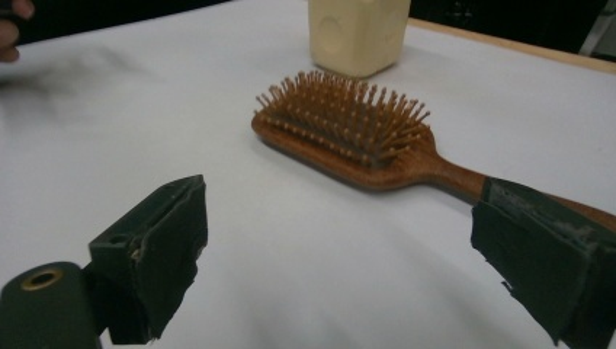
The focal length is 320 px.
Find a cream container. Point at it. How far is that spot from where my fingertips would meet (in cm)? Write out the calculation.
Where the fingertips would meet: pixel (332, 192), depth ≈ 11.2 cm
Cream container: pixel (358, 26), depth ≈ 28.5 cm
Forward = object depth − fingertip depth = 28.5 − 11.2 = 17.3 cm
Right of the fingertips ≈ 3.7 cm
Down from the fingertips ≈ -14.0 cm
Total distance = √(forward² + right² + down²) = √(17.3² + 3.7² + (-14.0)²) = 22.6 cm
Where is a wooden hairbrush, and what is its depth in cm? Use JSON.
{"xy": [349, 127], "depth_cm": 20.7}
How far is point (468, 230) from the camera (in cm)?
17.7
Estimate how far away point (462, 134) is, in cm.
24.7
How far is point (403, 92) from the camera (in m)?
0.30
